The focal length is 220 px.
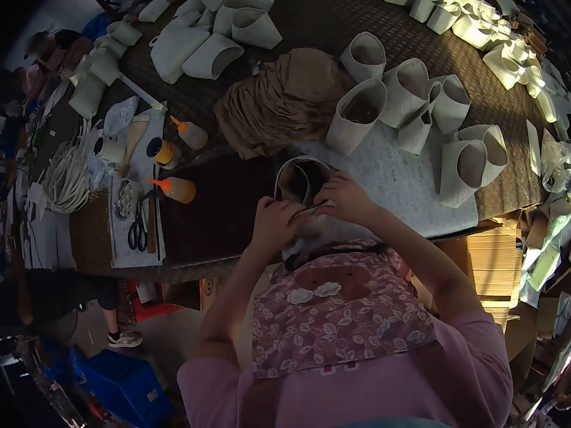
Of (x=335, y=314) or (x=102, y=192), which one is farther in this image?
(x=102, y=192)

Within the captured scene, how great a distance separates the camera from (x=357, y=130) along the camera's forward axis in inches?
18.37

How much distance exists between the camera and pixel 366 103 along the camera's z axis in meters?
0.575

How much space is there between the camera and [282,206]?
43.1cm

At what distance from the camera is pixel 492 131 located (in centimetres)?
45.5

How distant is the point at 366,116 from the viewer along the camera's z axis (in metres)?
0.592

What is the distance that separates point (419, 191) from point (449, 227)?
0.163 m

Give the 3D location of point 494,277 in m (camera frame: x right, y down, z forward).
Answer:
(0.968, 0.292, 0.637)

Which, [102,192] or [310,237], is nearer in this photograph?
[310,237]

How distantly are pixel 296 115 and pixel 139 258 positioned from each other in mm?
701

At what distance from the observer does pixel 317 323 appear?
0.218 metres

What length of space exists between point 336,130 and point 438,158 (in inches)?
14.82

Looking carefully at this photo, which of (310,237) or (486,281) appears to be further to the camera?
(486,281)

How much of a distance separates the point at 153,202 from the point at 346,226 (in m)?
0.615

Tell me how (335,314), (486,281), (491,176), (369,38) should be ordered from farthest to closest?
(486,281) → (369,38) → (491,176) → (335,314)

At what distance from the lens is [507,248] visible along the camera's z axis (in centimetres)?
59.7

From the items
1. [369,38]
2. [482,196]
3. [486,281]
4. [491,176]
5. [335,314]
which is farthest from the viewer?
[486,281]

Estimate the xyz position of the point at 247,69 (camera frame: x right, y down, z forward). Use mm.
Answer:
(-145, -520, 661)

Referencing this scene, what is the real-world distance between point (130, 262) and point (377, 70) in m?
1.039

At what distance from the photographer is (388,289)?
0.827 ft

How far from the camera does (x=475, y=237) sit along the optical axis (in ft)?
2.374

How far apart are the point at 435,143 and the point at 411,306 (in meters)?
0.602

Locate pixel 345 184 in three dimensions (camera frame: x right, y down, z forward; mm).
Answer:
(113, -57, 404)
